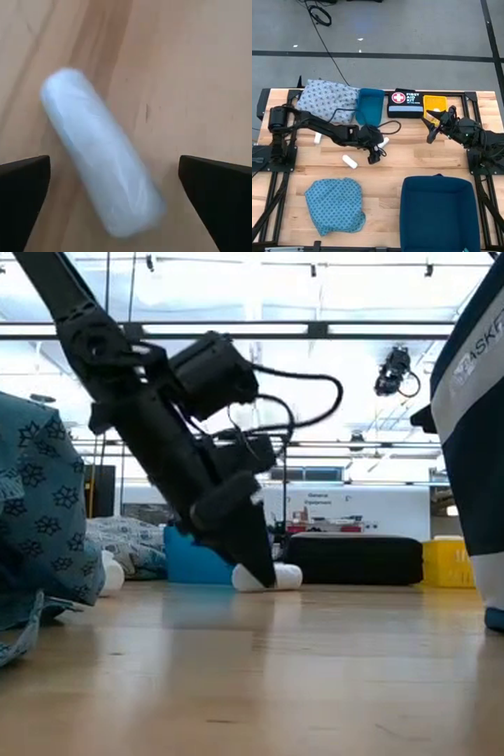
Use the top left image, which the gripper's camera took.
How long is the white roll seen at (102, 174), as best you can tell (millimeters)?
79 mm
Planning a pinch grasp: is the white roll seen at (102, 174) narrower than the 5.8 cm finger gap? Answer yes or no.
yes
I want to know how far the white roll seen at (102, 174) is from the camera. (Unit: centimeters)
9.4 cm
